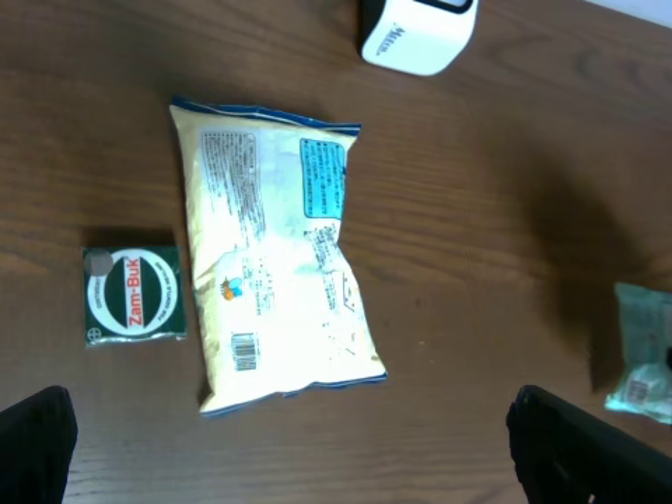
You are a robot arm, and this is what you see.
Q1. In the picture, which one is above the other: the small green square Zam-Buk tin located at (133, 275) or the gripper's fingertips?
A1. the small green square Zam-Buk tin located at (133, 275)

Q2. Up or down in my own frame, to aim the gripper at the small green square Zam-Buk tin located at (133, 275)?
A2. down

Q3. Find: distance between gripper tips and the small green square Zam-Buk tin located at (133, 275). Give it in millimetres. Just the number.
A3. 224

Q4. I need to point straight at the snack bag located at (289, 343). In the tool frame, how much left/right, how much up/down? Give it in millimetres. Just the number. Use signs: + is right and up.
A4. 1, -117

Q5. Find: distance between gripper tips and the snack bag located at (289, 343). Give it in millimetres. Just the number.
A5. 212

